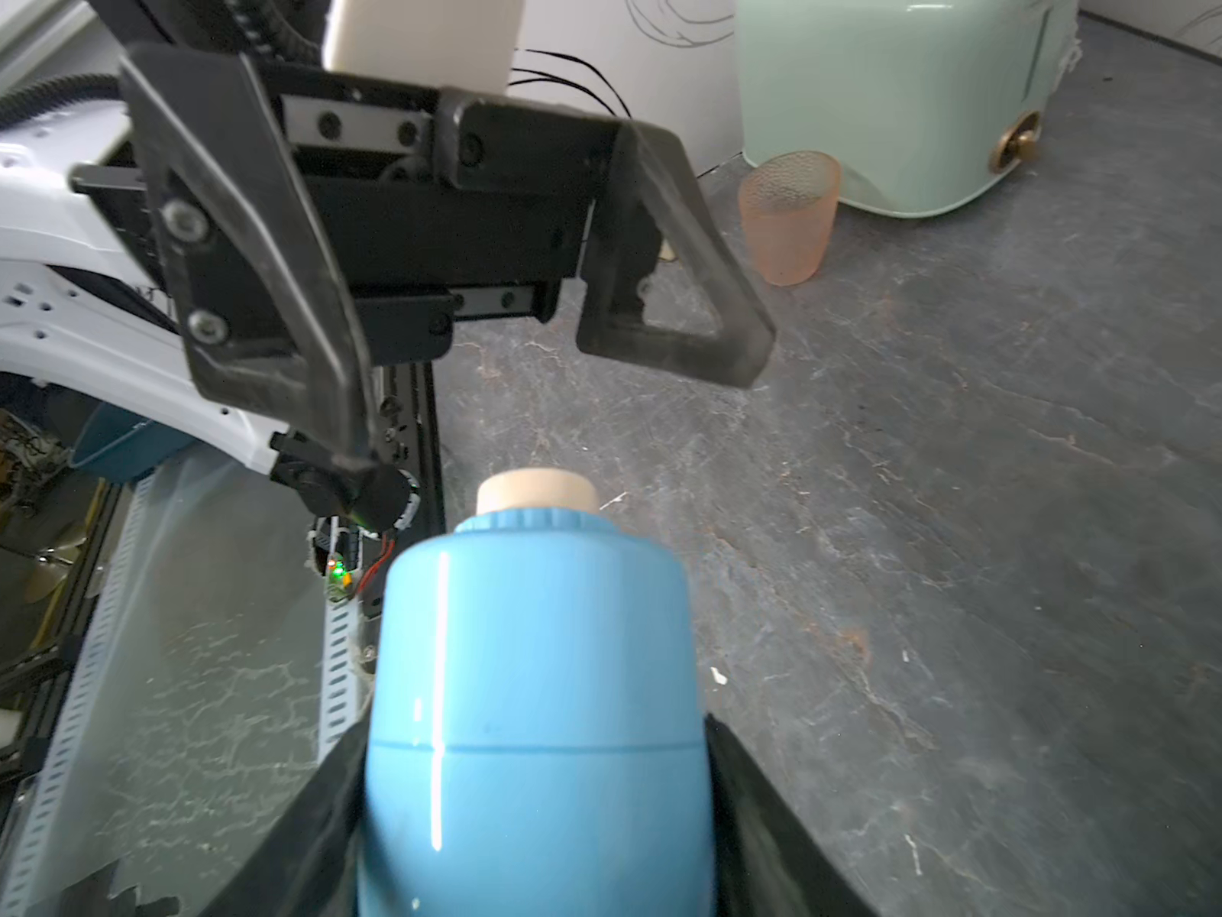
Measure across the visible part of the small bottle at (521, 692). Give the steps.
Physical size: about 4.8 cm
Edge pixels: (376, 692), (698, 692)
Size in the image = 698 - 376 = 322 px
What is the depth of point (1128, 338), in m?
0.328
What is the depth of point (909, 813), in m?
0.265
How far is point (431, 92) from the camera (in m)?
0.139
